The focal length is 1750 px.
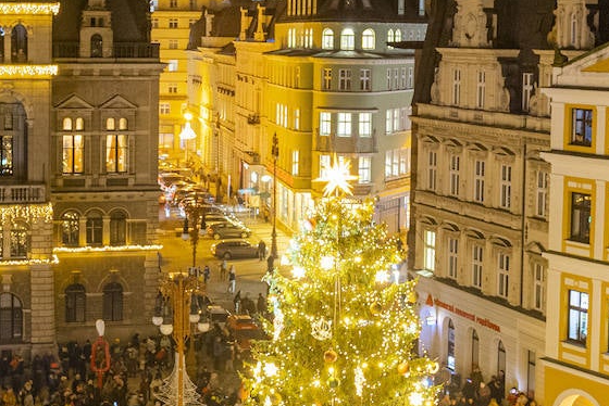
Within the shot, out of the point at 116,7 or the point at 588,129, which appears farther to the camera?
the point at 116,7

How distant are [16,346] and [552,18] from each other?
24500 mm

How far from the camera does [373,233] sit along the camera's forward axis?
29752 millimetres

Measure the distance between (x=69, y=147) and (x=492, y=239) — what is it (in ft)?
62.2

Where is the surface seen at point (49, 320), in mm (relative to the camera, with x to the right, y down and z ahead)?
(-9839, 4538, 67232)

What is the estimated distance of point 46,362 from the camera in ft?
200

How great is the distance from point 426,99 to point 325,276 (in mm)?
36726

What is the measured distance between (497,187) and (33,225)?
1854 centimetres

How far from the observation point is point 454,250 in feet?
207

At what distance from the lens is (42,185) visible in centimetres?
6700

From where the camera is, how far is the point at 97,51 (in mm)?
70010

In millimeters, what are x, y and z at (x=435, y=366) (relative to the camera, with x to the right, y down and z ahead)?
(2278, 2849, 30671)

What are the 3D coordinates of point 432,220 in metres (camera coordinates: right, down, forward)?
(4.67, 0.67, 64.95)

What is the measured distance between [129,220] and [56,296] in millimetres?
4330

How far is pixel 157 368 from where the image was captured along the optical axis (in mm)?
59858

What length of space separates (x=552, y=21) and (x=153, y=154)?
20.0 m

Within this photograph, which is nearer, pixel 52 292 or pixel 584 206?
pixel 584 206

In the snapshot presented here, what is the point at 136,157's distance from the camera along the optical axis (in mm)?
70595

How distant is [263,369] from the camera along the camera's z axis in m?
29.8

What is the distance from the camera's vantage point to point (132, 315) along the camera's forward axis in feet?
229
